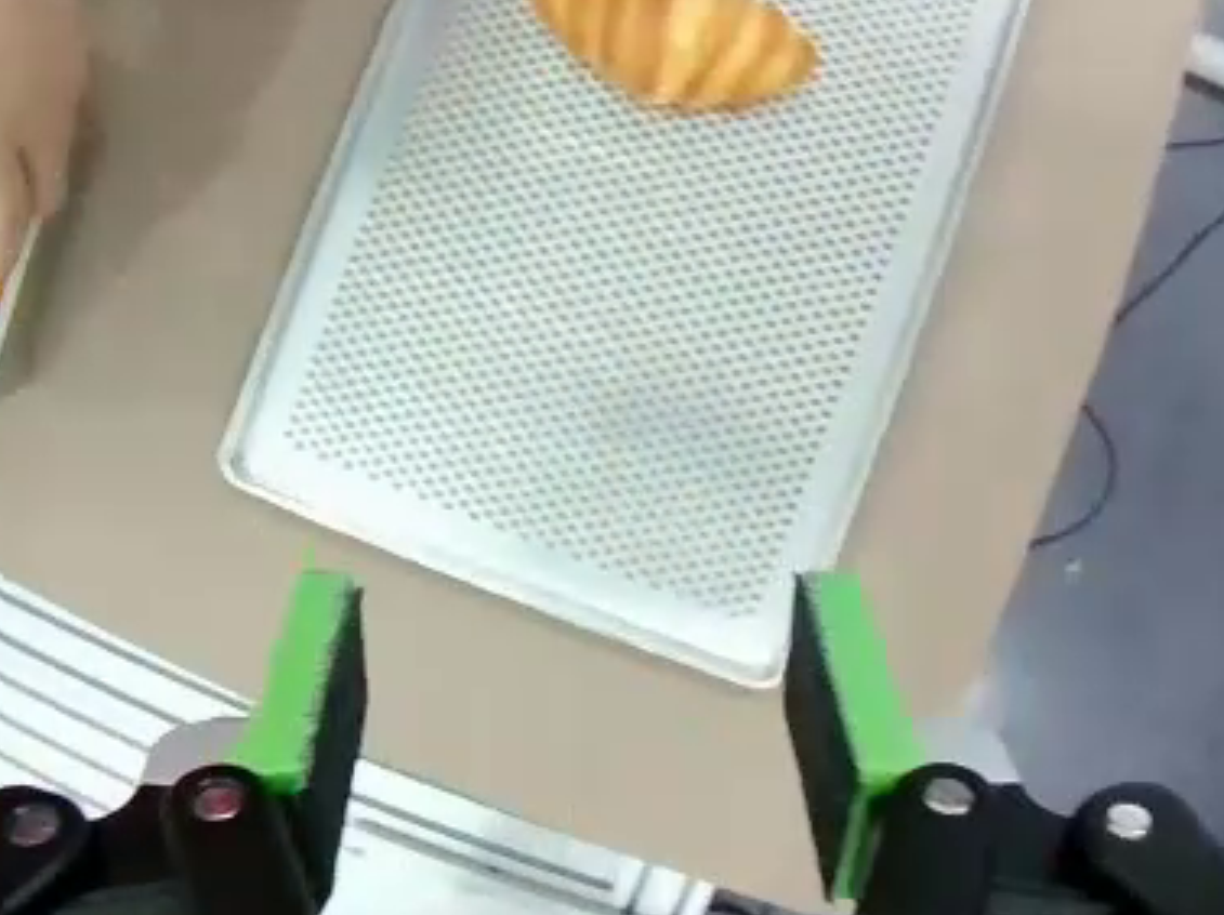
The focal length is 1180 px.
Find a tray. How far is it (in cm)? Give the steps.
Location: (514, 410)
Edge pixels: (352, 114), (917, 326)
Apparent span = sqrt((917 - 352)**2 + (326 - 114)**2) = 603 px
Physical span ~ 30.8 cm
Distance = focal length * physical span / apparent span = 1180 * 30.8 / 603 = 60.3 cm
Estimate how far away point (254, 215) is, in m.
0.60
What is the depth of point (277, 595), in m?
0.59
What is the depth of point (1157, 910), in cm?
8.3
